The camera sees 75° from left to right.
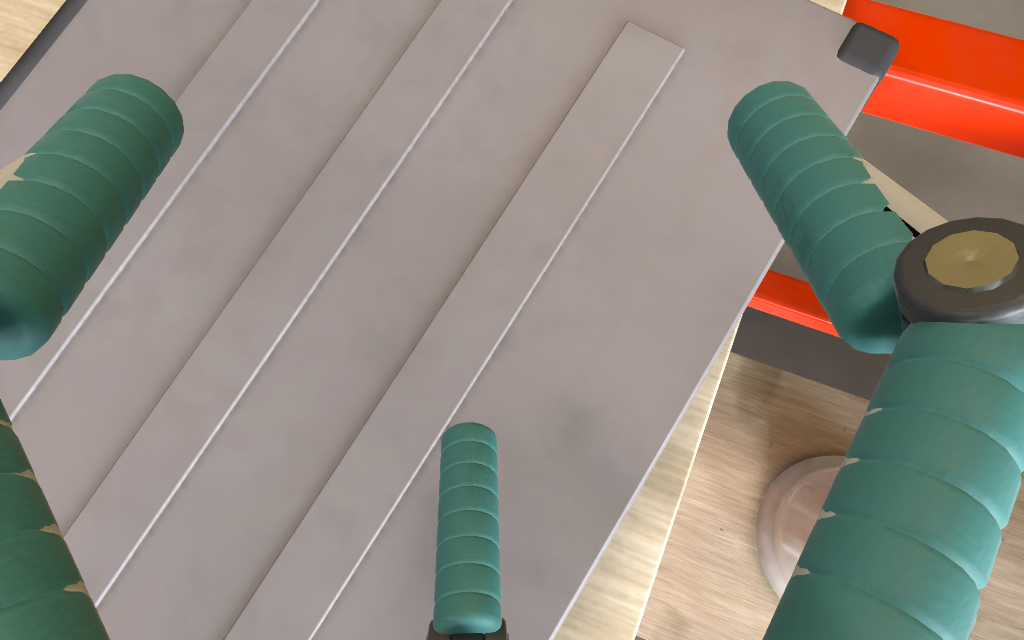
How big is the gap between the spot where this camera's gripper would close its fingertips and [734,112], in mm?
54

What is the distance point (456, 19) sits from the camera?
230mm

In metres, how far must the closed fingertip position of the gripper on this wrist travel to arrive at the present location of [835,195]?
0.07

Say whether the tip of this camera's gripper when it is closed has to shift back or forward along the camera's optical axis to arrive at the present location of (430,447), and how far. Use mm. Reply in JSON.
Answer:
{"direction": "forward", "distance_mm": 72}

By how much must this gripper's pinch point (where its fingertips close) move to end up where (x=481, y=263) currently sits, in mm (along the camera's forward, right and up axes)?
(82, 0, 5)

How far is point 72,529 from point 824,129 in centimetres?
22.7

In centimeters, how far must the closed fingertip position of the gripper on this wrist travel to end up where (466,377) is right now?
8.1

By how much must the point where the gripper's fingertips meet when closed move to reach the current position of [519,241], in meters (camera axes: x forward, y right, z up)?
(0.083, 0.011, 0.012)

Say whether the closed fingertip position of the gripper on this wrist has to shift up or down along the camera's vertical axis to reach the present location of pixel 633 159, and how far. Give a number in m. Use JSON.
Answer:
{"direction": "up", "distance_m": 0.038}

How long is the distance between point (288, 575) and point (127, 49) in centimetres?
19.1

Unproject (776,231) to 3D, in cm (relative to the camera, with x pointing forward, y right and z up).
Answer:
(20.7, 8.1, 2.7)

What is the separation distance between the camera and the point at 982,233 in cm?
6.9

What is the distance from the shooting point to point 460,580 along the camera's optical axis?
0.14m

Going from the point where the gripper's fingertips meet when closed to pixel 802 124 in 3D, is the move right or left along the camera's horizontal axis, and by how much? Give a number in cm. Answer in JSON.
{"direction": "right", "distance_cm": 5.0}

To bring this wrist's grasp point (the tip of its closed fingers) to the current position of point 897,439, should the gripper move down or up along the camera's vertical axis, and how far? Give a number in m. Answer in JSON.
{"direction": "down", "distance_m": 0.024}

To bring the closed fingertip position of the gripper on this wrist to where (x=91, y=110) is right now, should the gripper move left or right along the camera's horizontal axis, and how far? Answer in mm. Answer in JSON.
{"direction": "left", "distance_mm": 48}

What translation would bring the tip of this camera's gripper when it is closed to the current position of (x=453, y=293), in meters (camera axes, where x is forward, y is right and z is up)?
(0.081, -0.009, -0.005)

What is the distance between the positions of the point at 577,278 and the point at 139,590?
161 millimetres

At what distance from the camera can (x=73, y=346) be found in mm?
218

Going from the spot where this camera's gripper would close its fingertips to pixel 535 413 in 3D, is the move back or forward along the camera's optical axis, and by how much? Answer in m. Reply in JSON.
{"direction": "forward", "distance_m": 0.072}
